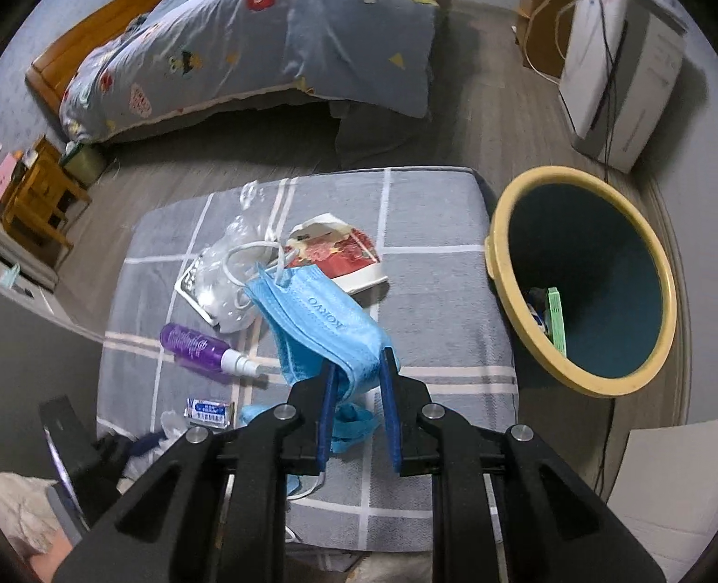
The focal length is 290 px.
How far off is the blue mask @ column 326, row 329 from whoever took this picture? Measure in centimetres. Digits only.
12.1
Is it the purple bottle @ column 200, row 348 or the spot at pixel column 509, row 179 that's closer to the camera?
purple bottle @ column 200, row 348
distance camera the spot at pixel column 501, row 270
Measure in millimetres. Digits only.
218
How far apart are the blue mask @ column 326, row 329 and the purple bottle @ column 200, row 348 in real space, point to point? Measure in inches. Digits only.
7.2
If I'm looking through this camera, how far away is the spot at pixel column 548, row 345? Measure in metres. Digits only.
0.188
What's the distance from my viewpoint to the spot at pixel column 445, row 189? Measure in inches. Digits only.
11.7
